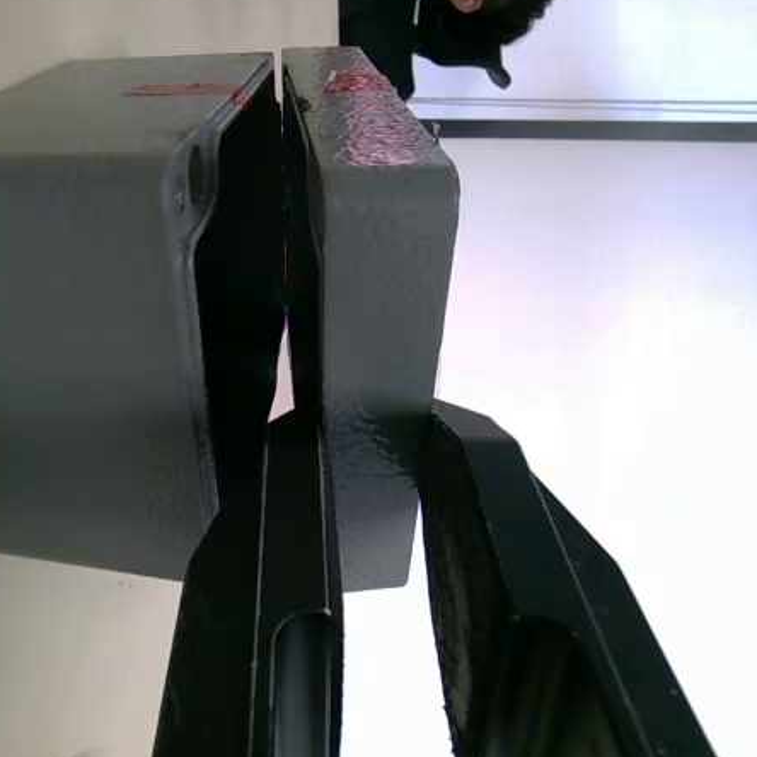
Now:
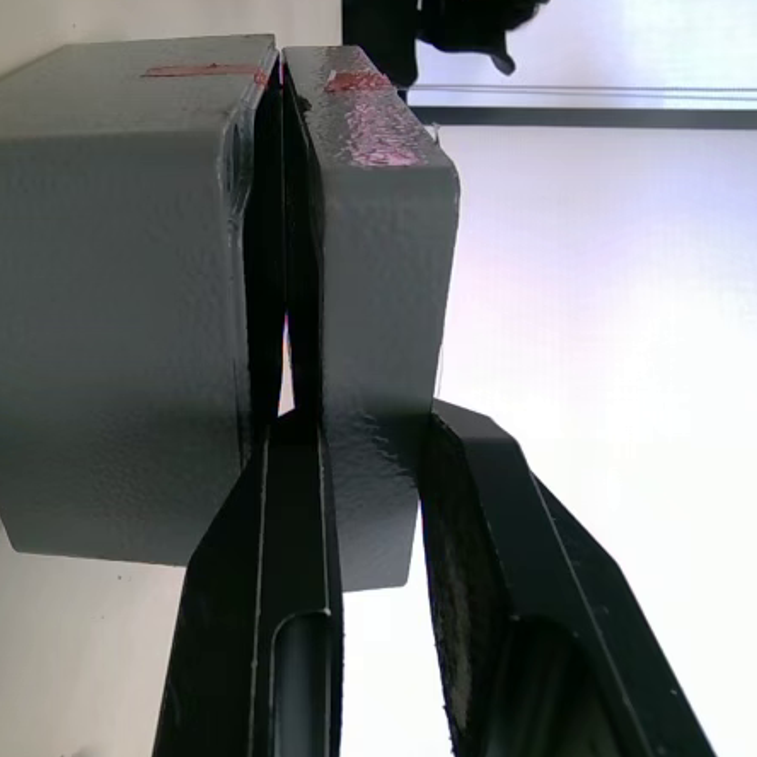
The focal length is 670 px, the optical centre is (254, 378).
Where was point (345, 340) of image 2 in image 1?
moved
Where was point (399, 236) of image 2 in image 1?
moved
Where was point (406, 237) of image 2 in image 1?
moved
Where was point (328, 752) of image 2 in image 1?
on the gripper
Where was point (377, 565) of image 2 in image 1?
on the gripper
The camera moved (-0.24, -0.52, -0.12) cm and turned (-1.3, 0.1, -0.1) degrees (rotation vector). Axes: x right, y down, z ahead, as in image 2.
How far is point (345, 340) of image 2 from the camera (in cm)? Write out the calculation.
Same point in image 1: it moved, so can't triangulate
Depth ≈ 8.0 cm
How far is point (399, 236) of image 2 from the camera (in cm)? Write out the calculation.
Same point in image 1: it moved, so can't triangulate
Depth ≈ 7.3 cm
